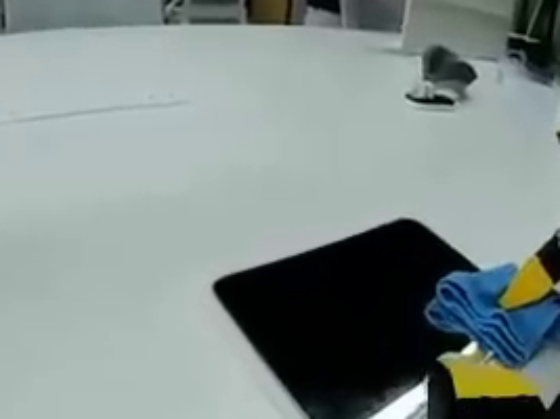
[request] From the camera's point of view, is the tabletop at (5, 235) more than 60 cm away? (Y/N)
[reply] N
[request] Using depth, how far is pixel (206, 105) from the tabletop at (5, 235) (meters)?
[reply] distance from pixel (206, 105) to the tabletop at (5, 235) is roughly 0.410 m
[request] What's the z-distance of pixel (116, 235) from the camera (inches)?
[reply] Seen from the camera, pixel (116, 235) lies at a depth of 14.2 in.
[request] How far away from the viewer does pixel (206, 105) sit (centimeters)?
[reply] Measured from the camera, pixel (206, 105) is 67.3 cm away.
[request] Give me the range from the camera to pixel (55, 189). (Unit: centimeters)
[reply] The estimated depth of pixel (55, 189) from the camera is 40.5 cm.
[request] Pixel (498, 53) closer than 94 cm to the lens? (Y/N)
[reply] N
